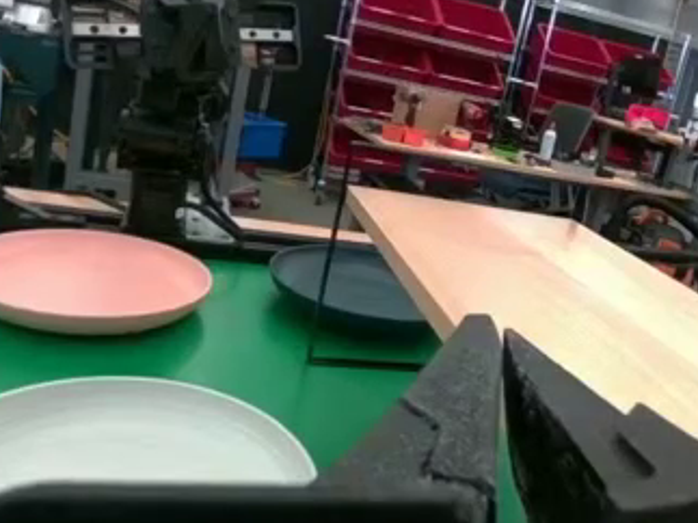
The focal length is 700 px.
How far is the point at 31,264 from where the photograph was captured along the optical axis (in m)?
0.607

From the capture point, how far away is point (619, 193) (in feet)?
11.147

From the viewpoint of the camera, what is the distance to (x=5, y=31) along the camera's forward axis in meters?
2.340

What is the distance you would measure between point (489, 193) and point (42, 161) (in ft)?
6.643

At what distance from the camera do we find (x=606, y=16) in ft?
15.060

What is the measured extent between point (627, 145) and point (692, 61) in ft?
5.475

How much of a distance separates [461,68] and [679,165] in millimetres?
1431

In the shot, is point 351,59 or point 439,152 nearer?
point 439,152

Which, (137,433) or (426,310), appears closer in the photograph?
(426,310)

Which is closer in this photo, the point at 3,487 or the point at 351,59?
the point at 3,487

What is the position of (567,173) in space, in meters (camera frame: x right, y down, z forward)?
(1.019, -0.407, 3.153)

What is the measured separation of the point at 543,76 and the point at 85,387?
441.6cm

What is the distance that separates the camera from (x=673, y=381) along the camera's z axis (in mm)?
272

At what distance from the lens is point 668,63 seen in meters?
4.892

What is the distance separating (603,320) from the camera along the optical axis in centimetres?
33.1

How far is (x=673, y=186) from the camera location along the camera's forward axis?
3402 millimetres

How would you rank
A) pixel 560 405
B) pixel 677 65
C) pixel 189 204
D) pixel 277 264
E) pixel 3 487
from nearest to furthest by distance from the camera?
1. pixel 560 405
2. pixel 3 487
3. pixel 277 264
4. pixel 189 204
5. pixel 677 65

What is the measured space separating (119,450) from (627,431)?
1.236 ft

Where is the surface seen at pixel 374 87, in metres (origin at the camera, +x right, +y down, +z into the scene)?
(0.166, -1.053, 4.181)

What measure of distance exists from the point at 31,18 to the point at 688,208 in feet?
9.546

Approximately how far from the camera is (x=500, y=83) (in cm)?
427.2

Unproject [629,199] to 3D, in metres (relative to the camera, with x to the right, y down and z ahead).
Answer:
(1.313, -0.286, 3.135)

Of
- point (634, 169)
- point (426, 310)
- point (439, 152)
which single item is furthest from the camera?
point (634, 169)
